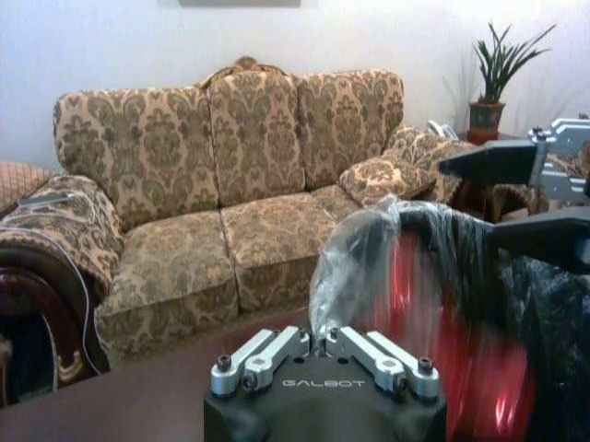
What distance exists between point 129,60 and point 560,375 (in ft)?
6.676

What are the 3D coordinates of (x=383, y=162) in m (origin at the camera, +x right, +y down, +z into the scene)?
(0.504, -0.262, 1.773)

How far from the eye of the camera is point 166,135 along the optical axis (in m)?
1.587

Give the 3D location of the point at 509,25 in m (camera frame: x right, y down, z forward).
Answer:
(1.822, -1.270, 2.578)

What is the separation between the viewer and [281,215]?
1.549 meters

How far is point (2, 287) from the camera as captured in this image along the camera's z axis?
3.238 feet

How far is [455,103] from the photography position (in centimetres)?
258.8

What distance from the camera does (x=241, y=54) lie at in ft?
6.246

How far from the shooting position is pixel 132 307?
1.112 meters

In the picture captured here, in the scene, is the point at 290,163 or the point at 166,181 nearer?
the point at 166,181

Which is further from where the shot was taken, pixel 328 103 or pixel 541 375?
pixel 328 103

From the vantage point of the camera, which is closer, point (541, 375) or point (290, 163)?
point (541, 375)

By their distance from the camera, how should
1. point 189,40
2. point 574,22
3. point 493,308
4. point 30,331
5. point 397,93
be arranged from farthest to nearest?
point 574,22 → point 397,93 → point 189,40 → point 30,331 → point 493,308

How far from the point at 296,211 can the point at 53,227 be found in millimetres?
1027

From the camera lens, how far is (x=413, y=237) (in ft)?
0.912

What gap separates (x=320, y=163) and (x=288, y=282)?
76.9 centimetres

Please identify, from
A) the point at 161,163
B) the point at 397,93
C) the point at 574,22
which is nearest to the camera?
the point at 161,163

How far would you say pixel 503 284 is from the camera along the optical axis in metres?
0.256

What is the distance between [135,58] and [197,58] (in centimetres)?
34.4

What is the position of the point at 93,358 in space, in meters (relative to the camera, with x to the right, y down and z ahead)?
(-0.791, 0.398, 1.144)

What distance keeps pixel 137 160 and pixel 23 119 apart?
66.6 cm

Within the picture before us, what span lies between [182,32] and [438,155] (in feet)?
5.135

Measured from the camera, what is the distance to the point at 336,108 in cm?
186.4
